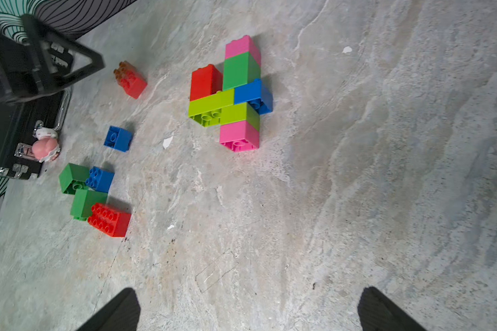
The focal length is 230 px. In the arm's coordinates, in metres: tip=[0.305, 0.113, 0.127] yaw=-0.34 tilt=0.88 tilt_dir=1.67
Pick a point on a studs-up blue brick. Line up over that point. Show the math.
Studs-up blue brick: pixel (252, 93)
Going straight down, the gripper lands at: (309, 273)
Gap right in the image ≈ -0.040 m
Gap up in the image ≈ 0.163 m
Image right, in the arm's axes = (cos(yaw), sin(yaw)) = (cos(-0.34), sin(-0.34)) = (0.943, -0.333)
Image up, in the arm's axes = (-sin(yaw), cos(yaw)) = (0.333, 0.943)
Move = gap right × image right + gap up × image up = -0.040 × (0.943, -0.333) + 0.163 × (0.333, 0.943) = (0.017, 0.167) m
New position = tip + move = (0.305, 0.113) + (0.017, 0.167) = (0.322, 0.280) m
Length of the move = √(0.017² + 0.167²) = 0.168 m
Already lined up (within 0.02 m)? 0.168 ≥ 0.02, so no
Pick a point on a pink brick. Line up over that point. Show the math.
Pink brick: pixel (243, 45)
Going straight down, the gripper lands at: (309, 273)
Gap right in the image ≈ -0.052 m
Gap up in the image ≈ 0.228 m
Image right, in the arm's axes = (cos(yaw), sin(yaw)) = (cos(-0.34), sin(-0.34)) = (0.943, -0.333)
Image up, in the arm's axes = (-sin(yaw), cos(yaw)) = (0.333, 0.943)
Move = gap right × image right + gap up × image up = -0.052 × (0.943, -0.333) + 0.228 × (0.333, 0.943) = (0.027, 0.232) m
New position = tip + move = (0.305, 0.113) + (0.027, 0.232) = (0.332, 0.345) m
Length of the move = √(0.027² + 0.232²) = 0.234 m
Already lined up (within 0.02 m)? 0.234 ≥ 0.02, so no
